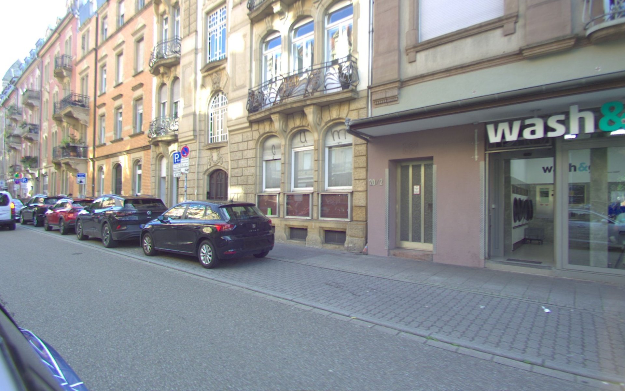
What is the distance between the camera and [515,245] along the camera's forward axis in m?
7.91

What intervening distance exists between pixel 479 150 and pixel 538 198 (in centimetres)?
507

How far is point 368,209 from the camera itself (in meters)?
8.63

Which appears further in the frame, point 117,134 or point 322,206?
point 117,134

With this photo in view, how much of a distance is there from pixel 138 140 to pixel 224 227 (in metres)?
14.2

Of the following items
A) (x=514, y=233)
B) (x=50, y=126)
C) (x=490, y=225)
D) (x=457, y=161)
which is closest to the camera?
(x=490, y=225)

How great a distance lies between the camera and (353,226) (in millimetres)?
8802

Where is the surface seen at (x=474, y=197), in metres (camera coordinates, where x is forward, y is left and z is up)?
(6.83, -3.51, -0.07)

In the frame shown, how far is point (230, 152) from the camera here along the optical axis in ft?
41.0

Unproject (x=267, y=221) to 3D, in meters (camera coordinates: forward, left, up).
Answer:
(7.40, 0.92, -0.60)

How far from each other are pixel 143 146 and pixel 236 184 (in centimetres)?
813

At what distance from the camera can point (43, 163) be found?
31790mm

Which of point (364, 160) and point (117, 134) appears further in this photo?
point (117, 134)

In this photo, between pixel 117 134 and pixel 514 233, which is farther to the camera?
pixel 117 134

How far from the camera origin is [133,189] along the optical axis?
18557mm

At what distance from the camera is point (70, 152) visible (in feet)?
74.6

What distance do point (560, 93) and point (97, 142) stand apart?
83.0 feet

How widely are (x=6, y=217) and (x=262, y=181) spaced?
13.1 metres

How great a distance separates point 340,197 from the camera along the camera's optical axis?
9.30m

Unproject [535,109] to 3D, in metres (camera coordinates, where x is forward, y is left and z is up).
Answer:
(5.98, -4.20, 1.51)

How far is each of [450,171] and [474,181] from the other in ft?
1.73

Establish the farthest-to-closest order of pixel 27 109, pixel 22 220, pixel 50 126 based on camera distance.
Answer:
pixel 27 109 > pixel 50 126 > pixel 22 220

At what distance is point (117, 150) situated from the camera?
1999cm
